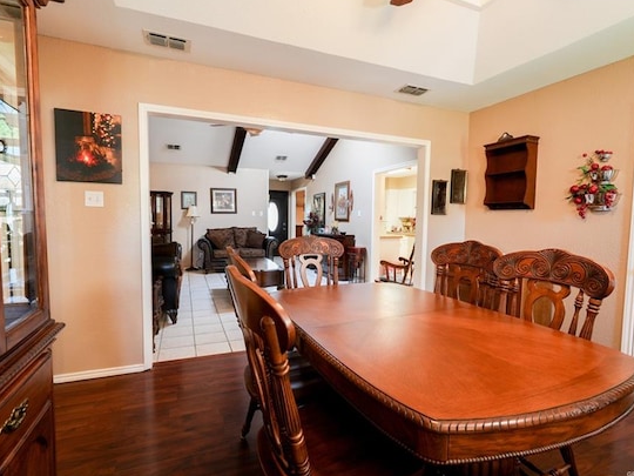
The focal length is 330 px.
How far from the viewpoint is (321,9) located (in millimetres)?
2213

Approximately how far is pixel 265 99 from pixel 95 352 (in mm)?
2404

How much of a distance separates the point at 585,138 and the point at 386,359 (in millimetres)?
2821

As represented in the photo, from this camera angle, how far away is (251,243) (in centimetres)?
752

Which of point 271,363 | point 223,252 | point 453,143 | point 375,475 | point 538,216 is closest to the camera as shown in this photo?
point 271,363

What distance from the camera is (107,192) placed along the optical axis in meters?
2.38

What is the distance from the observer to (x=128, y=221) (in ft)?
8.03

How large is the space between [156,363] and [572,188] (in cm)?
369

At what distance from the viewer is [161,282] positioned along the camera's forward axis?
3.43m

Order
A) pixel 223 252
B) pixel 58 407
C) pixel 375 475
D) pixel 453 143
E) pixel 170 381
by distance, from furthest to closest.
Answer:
pixel 223 252 → pixel 453 143 → pixel 170 381 → pixel 58 407 → pixel 375 475

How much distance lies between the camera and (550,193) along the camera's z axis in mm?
2920

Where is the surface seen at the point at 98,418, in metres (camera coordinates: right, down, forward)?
(-1.29, 1.06, 1.92)

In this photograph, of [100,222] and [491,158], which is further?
[491,158]

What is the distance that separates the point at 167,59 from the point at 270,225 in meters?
8.19

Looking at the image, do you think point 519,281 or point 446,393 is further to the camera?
point 519,281

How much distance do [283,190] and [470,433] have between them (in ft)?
33.4

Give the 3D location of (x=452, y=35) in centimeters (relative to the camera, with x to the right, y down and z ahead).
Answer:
(108, -161, 261)

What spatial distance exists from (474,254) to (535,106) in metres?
2.04

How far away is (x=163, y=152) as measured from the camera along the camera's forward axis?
6.90 meters

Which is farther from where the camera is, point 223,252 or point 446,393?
point 223,252

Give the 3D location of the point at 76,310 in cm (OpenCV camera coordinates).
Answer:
(-173, 52, 236)

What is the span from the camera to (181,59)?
253 centimetres

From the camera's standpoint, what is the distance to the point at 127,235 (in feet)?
8.04
